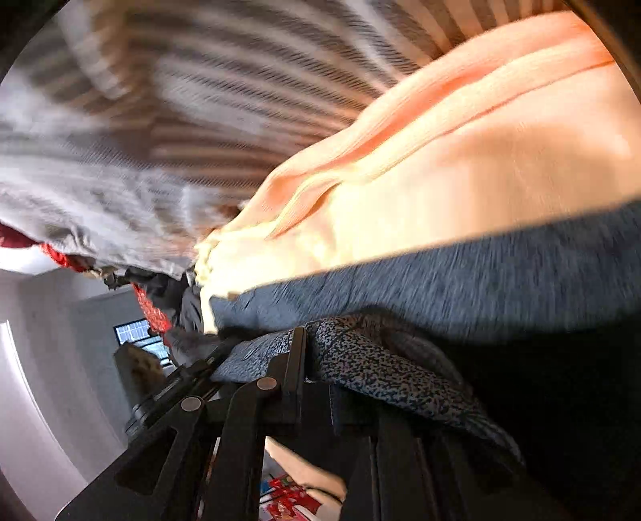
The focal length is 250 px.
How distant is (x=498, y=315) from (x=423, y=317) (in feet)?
0.117

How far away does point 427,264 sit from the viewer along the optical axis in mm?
106

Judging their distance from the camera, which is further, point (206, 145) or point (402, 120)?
point (206, 145)

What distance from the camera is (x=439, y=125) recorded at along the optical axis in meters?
0.093

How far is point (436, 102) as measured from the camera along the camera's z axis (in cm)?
8.9

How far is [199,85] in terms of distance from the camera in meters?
0.089

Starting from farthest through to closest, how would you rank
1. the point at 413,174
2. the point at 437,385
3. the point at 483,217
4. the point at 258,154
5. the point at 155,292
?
the point at 155,292 → the point at 258,154 → the point at 413,174 → the point at 483,217 → the point at 437,385

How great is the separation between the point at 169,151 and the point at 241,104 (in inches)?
2.63

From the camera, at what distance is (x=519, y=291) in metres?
0.070

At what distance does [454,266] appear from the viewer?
3.77 inches

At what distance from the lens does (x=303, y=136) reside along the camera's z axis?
0.151m

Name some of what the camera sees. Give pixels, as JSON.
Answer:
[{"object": "dark window", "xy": [140, 337]}, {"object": "pants", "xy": [461, 289]}]

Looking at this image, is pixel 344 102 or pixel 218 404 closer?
pixel 218 404

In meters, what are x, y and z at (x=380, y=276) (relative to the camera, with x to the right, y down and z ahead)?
(0.034, 0.000, 0.127)

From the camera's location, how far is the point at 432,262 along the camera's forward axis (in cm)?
10.5

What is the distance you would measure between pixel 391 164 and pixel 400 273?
61mm

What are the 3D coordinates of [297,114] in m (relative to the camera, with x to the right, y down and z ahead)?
(-0.012, -0.100, 0.129)

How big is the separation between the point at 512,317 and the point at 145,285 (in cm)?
92.8
